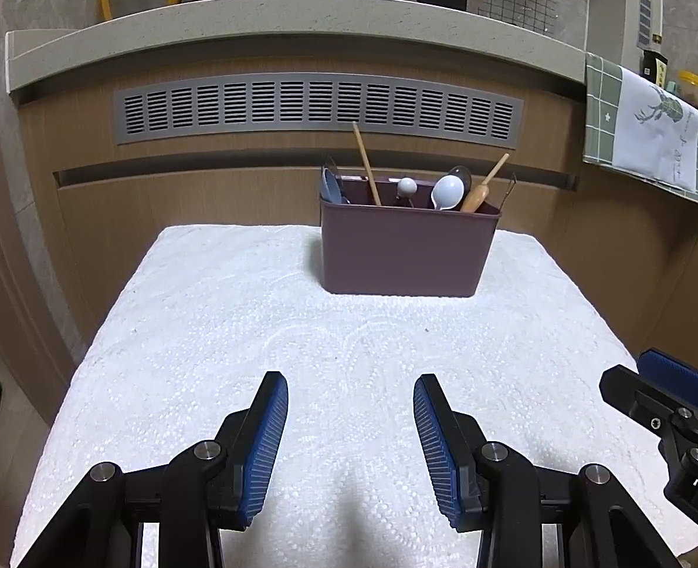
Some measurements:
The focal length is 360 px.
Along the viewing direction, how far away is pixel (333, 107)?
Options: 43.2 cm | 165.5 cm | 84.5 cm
43.2 cm
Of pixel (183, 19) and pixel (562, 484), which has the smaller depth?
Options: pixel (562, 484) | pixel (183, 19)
pixel (562, 484)
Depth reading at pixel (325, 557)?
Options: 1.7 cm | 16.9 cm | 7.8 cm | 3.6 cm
16.9 cm
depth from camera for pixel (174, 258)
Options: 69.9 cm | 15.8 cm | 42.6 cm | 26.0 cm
42.6 cm
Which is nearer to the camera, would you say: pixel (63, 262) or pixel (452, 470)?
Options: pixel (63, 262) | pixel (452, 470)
pixel (452, 470)
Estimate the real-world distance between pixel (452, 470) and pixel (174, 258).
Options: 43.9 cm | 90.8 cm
43.9 cm
